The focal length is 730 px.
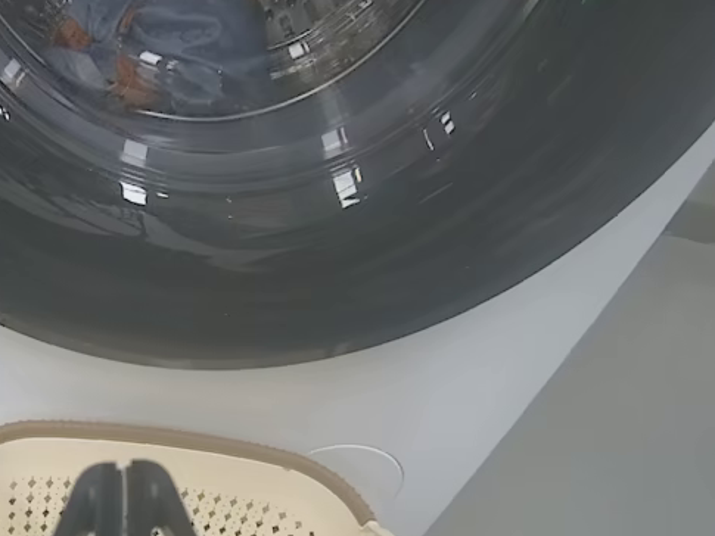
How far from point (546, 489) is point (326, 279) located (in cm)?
45.1

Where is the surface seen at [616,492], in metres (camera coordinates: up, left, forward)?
(-0.221, -0.247, 0.767)

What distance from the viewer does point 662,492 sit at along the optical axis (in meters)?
0.79

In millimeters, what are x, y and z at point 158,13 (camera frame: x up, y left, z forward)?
(153, 116, 432)

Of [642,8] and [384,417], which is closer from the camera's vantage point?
[642,8]

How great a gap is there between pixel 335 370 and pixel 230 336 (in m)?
0.11

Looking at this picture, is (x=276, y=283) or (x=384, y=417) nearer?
(x=276, y=283)

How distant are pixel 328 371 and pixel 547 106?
19.9 centimetres

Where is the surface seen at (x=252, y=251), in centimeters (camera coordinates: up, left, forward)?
(0.9, 5.1, 36.6)

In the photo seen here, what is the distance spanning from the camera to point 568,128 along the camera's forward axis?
36.8 cm

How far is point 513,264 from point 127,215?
193mm

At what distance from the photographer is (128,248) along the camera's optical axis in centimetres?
34.7

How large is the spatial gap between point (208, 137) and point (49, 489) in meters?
0.25

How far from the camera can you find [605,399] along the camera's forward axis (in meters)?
0.90

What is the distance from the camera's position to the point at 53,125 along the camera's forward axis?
347 millimetres

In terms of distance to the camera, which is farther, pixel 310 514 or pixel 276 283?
pixel 310 514

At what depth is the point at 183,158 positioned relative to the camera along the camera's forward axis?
1.245 feet

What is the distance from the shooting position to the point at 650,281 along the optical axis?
1203 mm

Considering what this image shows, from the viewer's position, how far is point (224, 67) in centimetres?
44.9

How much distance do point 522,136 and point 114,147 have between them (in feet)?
0.64

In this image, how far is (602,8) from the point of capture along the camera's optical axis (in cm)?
34.8
